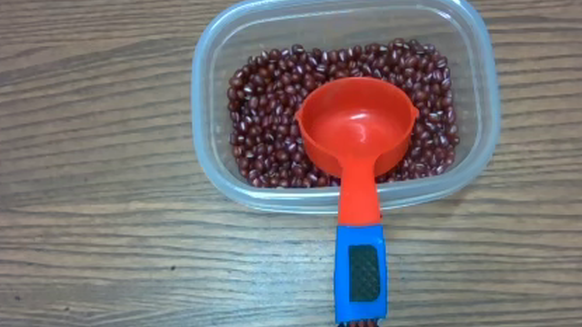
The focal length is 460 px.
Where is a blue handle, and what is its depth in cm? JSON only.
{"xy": [361, 257], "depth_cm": 20.3}
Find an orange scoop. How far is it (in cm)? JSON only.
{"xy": [358, 114], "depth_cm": 28.3}
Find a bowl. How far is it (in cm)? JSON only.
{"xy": [330, 18], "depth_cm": 25.6}
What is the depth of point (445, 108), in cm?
26.9
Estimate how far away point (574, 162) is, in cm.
29.6
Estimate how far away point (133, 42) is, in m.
0.33
